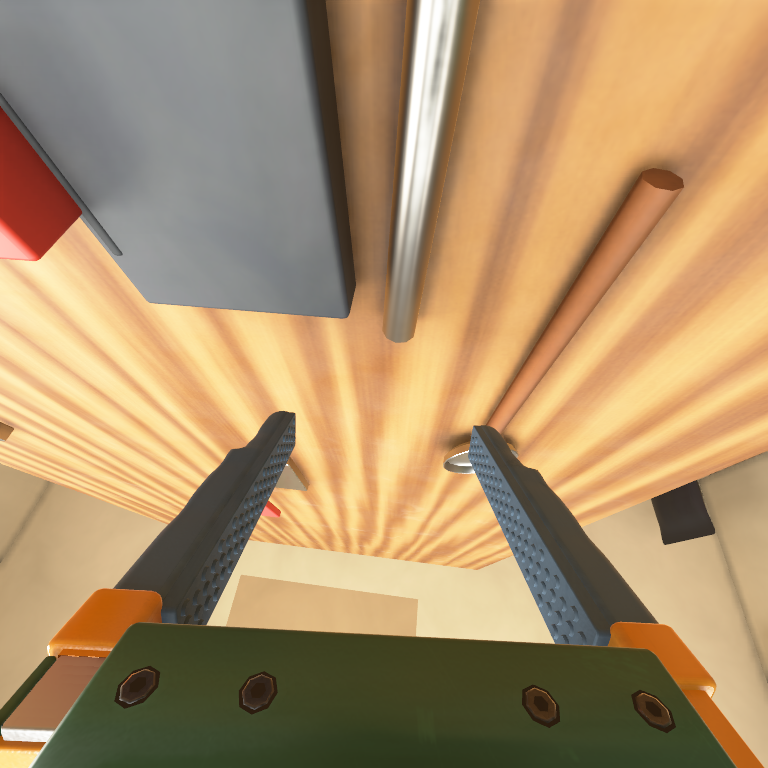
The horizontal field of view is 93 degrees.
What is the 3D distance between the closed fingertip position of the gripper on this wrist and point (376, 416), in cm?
10.6

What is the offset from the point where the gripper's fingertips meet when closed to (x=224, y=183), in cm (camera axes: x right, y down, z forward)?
(-4.6, -8.2, -6.2)

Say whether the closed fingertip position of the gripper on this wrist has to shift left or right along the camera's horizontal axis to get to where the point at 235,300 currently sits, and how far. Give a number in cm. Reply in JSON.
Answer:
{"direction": "left", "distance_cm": 6.1}

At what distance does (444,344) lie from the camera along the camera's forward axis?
0.623 feet

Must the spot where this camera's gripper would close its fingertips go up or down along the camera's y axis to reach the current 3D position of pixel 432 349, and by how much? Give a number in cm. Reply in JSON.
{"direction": "up", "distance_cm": 4.2}

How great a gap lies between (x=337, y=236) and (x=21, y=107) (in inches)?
3.39

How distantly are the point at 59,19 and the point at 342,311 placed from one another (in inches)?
3.91

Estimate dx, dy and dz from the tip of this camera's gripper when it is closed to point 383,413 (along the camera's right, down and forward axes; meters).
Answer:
(0.000, -0.002, 0.100)

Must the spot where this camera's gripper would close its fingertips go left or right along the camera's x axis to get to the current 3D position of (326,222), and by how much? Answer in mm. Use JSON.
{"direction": "left", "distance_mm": 18}

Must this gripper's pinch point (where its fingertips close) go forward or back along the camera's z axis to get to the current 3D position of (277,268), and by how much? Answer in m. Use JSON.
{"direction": "back", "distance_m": 0.037}

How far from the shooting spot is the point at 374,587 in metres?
1.98

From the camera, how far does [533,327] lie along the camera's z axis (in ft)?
0.56

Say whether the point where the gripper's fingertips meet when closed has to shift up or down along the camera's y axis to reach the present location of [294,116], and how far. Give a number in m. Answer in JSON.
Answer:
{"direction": "up", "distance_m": 0.089}

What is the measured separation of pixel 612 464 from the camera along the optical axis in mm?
296

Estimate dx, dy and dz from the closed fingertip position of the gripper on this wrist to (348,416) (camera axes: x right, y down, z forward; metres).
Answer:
(-0.027, 0.002, 0.112)

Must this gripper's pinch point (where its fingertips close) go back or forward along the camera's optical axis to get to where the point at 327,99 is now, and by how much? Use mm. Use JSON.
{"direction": "back", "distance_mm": 75}

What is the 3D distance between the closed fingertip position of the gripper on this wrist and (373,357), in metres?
0.06

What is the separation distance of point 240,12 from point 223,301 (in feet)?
0.31

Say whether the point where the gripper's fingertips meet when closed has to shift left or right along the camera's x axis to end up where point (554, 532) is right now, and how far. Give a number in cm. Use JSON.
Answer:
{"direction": "right", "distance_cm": 4.6}

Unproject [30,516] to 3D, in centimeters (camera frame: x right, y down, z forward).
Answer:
(-216.7, 81.2, 220.5)
